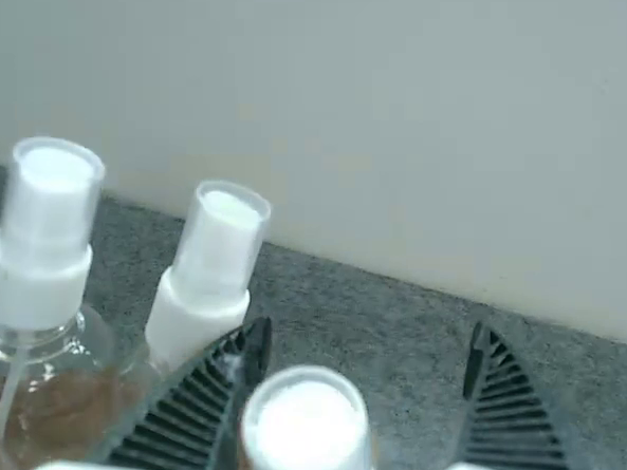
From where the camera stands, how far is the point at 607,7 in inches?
9.84

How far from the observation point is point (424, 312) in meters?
0.326

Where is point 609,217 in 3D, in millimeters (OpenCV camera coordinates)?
(193, -12, 310)

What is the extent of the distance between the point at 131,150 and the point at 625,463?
0.365 m

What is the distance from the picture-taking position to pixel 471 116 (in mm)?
292

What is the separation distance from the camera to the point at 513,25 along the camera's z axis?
0.262 meters

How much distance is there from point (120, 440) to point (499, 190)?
287mm

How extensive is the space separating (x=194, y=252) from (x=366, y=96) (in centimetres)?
21.5

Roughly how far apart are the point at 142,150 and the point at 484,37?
0.773ft

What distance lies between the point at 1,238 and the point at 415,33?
23.7 centimetres

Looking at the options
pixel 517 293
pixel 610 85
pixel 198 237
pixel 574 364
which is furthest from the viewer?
pixel 517 293

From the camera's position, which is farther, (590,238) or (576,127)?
(590,238)

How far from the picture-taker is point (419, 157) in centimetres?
31.1

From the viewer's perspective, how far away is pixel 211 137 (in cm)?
32.9

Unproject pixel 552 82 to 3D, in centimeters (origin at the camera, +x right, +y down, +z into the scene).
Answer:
(13.7, -8.7, 27.4)

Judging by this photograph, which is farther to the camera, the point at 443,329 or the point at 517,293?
the point at 517,293

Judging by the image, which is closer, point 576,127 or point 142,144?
point 576,127

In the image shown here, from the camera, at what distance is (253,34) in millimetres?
289

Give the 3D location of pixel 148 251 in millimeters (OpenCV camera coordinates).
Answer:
(-112, 12, 325)

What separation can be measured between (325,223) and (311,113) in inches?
3.21

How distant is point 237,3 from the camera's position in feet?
0.922

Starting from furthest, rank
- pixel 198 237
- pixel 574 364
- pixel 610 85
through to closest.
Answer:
1. pixel 574 364
2. pixel 610 85
3. pixel 198 237

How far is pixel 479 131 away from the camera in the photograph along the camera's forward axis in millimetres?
296
